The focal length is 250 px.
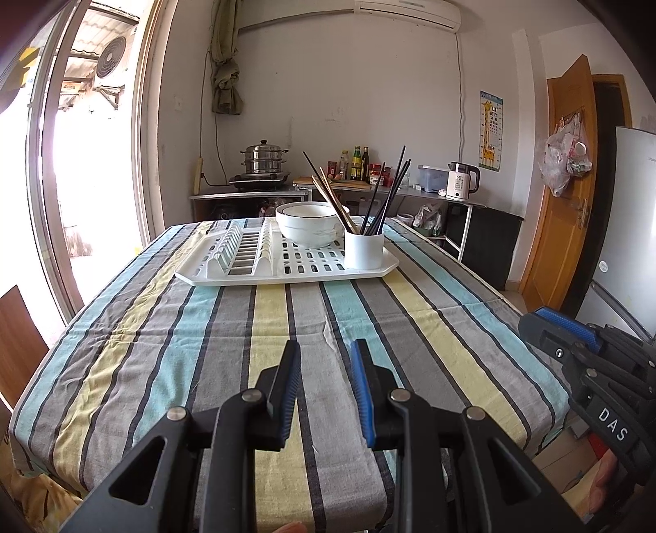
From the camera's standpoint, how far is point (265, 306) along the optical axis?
1.097 ft

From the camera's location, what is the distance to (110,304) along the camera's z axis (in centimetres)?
30.4

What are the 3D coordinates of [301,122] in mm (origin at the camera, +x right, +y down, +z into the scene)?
(-165, -1148, 1557)

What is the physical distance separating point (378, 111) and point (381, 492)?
6.476 feet

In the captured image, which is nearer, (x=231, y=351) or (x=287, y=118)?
(x=231, y=351)

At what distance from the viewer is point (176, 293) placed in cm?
35.0

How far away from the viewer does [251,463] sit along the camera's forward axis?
53 millimetres

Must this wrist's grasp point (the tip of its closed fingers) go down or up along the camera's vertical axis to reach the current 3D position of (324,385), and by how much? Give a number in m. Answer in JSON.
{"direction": "down", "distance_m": 0.062}

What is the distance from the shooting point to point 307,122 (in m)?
1.556

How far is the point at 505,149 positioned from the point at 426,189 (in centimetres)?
96.6

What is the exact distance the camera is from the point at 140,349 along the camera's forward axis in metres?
0.234

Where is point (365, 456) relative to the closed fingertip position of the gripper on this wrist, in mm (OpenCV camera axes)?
(32, 98, 26)

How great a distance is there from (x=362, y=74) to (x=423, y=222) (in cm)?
122.1

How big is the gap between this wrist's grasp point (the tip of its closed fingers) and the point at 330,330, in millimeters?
167

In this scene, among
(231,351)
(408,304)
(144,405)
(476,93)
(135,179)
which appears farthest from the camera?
(476,93)

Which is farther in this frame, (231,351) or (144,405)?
(231,351)

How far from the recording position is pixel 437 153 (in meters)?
1.596

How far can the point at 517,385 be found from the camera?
20.6cm

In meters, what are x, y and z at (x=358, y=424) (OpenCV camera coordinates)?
(0.029, 0.118, 0.184)

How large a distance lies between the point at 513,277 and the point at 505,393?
2.212 meters

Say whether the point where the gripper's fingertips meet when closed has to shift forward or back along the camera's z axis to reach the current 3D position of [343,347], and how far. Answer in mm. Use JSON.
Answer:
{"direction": "forward", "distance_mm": 140}

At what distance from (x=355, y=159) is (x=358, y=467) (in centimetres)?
178.8

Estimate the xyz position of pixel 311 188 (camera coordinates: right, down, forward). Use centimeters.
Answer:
(-6.9, -52.4, 135.4)

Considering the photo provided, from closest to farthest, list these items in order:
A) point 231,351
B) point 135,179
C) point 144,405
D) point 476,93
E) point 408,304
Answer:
point 144,405 → point 231,351 → point 408,304 → point 135,179 → point 476,93

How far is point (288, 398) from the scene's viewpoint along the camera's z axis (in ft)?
0.278

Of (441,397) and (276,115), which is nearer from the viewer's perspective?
(441,397)

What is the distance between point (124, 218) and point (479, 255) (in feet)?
8.190
